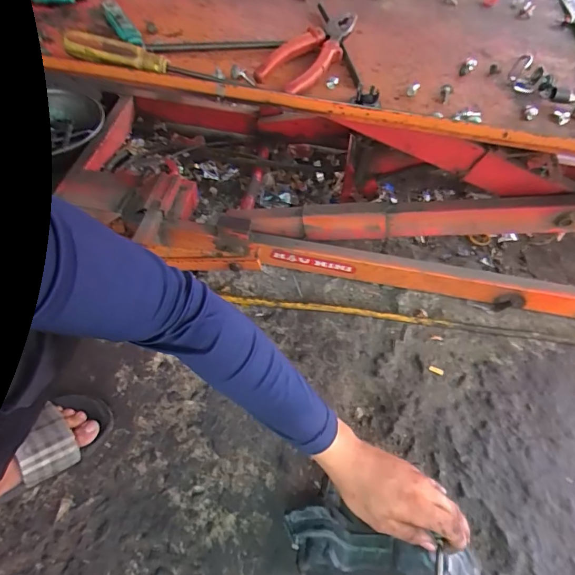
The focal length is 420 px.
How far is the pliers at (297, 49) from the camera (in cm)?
50.4
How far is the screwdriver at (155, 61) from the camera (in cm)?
45.9
